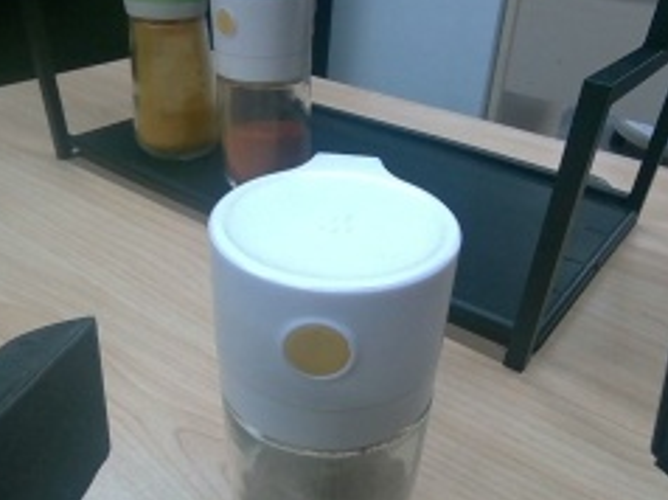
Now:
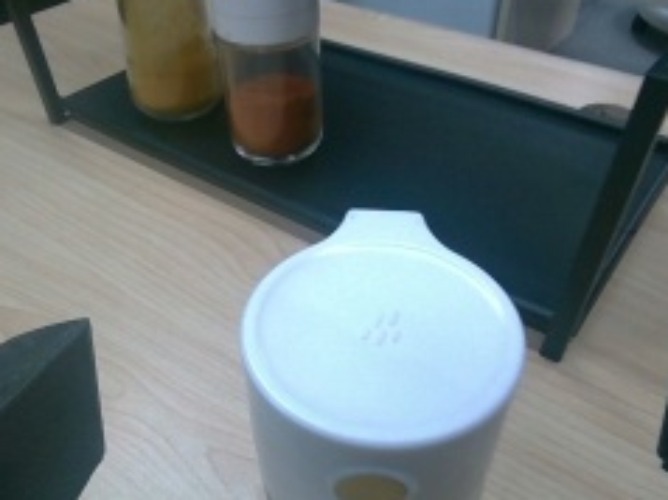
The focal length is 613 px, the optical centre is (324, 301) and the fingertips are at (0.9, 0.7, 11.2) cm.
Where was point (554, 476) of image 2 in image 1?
[513, 468]
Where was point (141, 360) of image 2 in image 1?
[119, 352]
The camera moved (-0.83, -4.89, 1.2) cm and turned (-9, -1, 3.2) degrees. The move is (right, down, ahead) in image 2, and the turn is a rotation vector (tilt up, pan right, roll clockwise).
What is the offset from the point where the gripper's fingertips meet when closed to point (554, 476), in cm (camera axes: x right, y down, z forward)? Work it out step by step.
In image 1: (513, 468)
Lens distortion: small
With the camera's turn undone = (513, 468) rotated by (9, 1, -3.2) degrees = (525, 358)
Shift in y = 358 - 476 = -118 px
Pixels from centre = 358 - 301 = 57 px
Depth = (focal length * move down - pixels from centre * move ahead) / shift = (613 * (-4.89) - 57 * 1.2) / (-118) = (-2997.57 - 68.4) / (-118) = -3065.97 / (-118) = 26.0 cm
Right of the camera = (x - centre x) * depth / focal length = (554 - 324) * 26.0 / 613 = 9.8 cm
Down from the camera = (y - centre y) * depth / focal length = (476 - 301) * 26.0 / 613 = 7.4 cm
Offset = (right, down, depth) - fingertips = (9.8, 7.4, 26.0) - (0.9, 0.7, 11.2) = (8.9, 6.7, 14.8) cm
Between the fingers? no
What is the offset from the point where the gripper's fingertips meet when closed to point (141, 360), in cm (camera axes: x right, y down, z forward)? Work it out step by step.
In image 1: (119, 352)
Lens distortion: small
With the camera's turn undone = (119, 352) rotated by (9, 1, -3.2) degrees = (132, 267)
Shift in y = 267 - 360 = -93 px
Pixels from centre = 267 - 301 = -34 px
Depth = (focal length * move down - pixels from centre * move ahead) / shift = (613 * (-4.89) - (-34) * 1.2) / (-93) = (-2997.57 - (-40.8)) / (-93) = -2956.77 / (-93) = 31.8 cm
Right of the camera = (x - centre x) * depth / focal length = (141 - 324) * 31.8 / 613 = -9.5 cm
Down from the camera = (y - centre y) * depth / focal length = (360 - 301) * 31.8 / 613 = 3.1 cm
Offset = (right, down, depth) - fingertips = (-9.5, 3.1, 31.8) - (0.9, 0.7, 11.2) = (-10.4, 2.4, 20.6) cm
Between the fingers? no
